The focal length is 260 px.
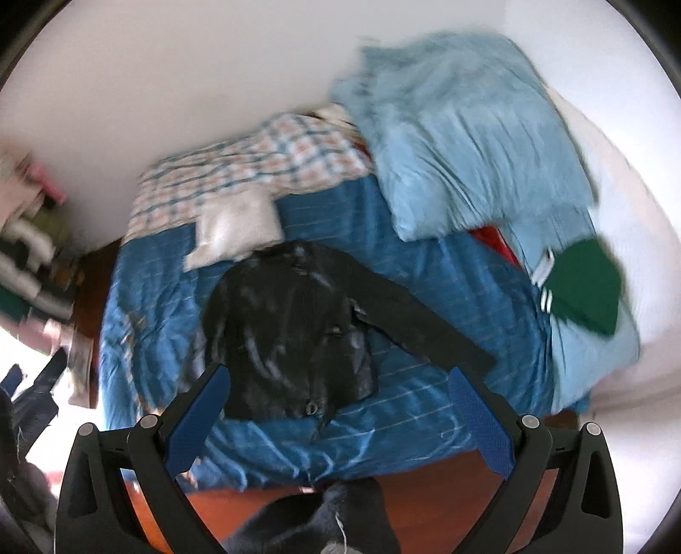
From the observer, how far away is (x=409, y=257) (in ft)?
2.37

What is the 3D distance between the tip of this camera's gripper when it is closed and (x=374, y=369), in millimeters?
499

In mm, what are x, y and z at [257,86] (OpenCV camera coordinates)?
(-374, -904, 876)

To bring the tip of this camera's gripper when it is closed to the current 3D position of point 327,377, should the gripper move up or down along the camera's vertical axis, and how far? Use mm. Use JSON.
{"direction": "down", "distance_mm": 177}

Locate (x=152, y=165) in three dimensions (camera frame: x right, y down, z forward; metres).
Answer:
(-1.017, -0.662, 1.028)

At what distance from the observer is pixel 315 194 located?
0.84m

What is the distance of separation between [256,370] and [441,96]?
111.2cm

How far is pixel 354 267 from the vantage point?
2.357ft

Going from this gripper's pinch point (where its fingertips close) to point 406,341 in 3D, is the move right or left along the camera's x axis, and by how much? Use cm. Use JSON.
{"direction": "right", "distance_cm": 16.3}

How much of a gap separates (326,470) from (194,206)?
1006 mm

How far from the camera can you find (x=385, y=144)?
805 millimetres

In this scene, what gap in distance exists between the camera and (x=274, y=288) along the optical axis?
2.342 ft

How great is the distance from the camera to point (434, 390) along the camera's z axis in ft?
1.84

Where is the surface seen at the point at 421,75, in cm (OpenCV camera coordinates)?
(32.7, -85.1, 75.2)

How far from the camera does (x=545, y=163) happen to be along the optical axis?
0.56 meters

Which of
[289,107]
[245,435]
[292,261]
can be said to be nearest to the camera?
[245,435]

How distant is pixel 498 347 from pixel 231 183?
1.08m

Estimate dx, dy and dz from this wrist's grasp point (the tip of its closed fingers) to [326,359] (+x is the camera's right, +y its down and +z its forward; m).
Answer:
(-0.035, 0.138, 0.488)

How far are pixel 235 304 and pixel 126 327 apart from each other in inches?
17.51

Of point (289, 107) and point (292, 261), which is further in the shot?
point (289, 107)

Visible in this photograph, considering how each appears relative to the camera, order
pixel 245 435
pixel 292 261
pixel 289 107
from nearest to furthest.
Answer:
pixel 245 435
pixel 292 261
pixel 289 107

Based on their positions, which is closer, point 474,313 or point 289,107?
point 474,313

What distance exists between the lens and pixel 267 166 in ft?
3.07

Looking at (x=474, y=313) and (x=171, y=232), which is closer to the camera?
(x=474, y=313)

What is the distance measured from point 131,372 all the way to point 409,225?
0.97 meters

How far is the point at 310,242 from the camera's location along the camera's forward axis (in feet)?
2.49

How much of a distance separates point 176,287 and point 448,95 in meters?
1.19
